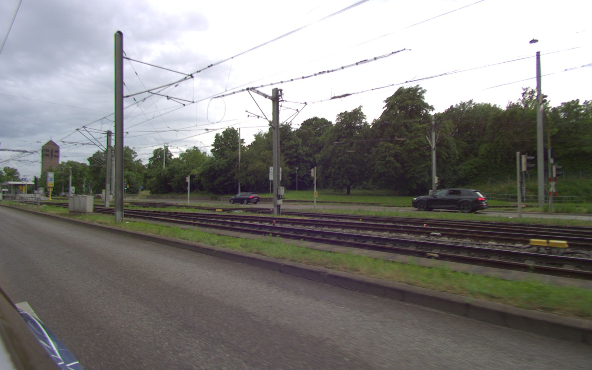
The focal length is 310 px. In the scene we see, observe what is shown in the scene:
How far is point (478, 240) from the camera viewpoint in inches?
371

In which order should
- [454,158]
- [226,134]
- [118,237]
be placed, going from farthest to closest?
[226,134] > [454,158] > [118,237]

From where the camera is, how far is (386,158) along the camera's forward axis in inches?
1521

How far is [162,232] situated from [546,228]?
13.7m

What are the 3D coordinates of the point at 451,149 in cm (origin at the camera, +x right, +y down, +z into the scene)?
(2025, -430, 3894)

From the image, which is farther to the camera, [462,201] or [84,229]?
[462,201]

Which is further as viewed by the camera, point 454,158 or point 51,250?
point 454,158

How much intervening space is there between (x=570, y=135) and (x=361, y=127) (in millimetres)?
30680

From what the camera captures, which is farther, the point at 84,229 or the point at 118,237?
the point at 84,229

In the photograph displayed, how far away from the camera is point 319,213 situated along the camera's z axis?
21.6 meters

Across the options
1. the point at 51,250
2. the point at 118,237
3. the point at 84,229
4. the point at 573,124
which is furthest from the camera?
the point at 573,124

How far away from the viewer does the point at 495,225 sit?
12.8 metres

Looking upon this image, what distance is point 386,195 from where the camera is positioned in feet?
147

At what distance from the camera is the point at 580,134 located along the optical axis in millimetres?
42579

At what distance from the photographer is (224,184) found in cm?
4886

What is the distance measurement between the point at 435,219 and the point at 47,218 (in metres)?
21.2

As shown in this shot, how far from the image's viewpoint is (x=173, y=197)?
183ft

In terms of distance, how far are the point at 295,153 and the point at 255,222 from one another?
4040 cm

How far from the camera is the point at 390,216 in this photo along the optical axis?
60.1 feet

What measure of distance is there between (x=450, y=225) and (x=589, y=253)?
5756 mm

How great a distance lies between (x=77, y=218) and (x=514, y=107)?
172ft

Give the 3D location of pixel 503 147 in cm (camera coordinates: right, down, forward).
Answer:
(2961, -496, 4303)

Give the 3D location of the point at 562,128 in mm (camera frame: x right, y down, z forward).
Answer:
(37309, -7443, 42362)
